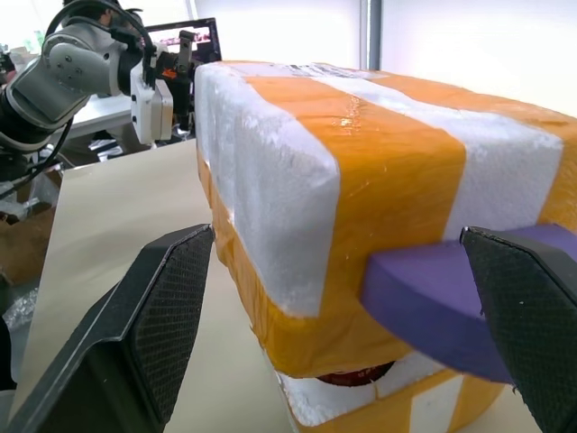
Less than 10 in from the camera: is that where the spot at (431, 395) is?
Yes.
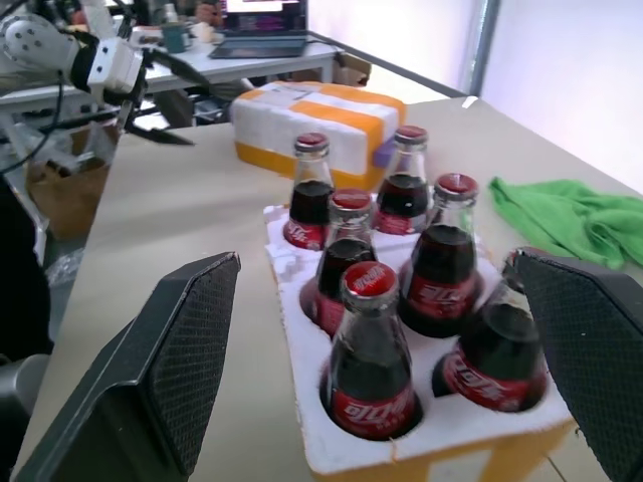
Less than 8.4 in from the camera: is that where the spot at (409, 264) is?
No.
